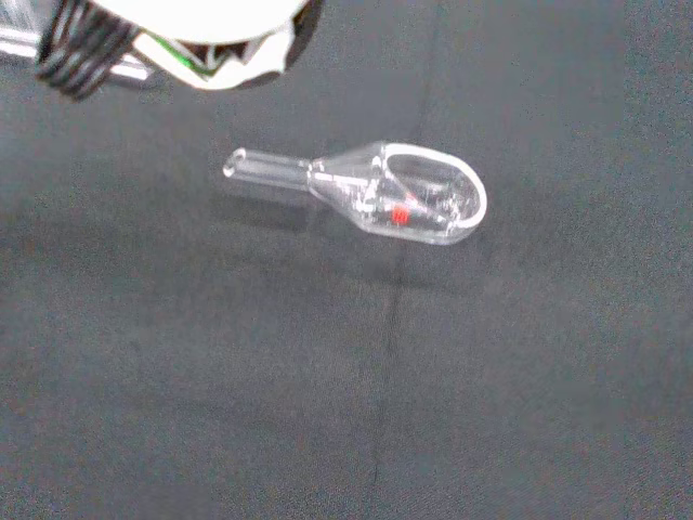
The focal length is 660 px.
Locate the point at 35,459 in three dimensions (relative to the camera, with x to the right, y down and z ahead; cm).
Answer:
(-10.1, 6.4, 21.5)

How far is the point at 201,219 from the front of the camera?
0.273 meters

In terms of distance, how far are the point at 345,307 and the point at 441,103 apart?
127 millimetres

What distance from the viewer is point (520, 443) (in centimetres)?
23.8

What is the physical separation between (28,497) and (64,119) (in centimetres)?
16.2

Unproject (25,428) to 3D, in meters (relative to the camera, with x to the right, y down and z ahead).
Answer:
(-0.107, 0.055, 0.220)

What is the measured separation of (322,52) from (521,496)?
8.99 inches

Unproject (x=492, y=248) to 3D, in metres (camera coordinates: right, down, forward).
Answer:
(0.061, -0.005, 0.283)

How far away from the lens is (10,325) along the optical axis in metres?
0.239

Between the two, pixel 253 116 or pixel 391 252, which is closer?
pixel 391 252

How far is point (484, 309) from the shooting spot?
26.6 cm

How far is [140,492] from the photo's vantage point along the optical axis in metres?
0.214

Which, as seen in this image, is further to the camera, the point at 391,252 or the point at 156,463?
the point at 391,252

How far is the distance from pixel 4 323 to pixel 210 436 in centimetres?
8.6

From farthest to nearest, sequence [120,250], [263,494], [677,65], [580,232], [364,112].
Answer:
[677,65], [364,112], [580,232], [120,250], [263,494]

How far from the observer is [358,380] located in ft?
0.798

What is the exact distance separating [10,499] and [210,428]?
0.064 metres

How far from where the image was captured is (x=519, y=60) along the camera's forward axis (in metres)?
0.353

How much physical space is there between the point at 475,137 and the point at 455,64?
50 millimetres

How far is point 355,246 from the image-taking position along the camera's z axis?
0.275 m

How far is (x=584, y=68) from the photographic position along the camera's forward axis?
35.5 cm

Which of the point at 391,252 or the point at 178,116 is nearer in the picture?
the point at 391,252

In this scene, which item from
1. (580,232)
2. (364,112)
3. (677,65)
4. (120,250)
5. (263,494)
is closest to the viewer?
(263,494)
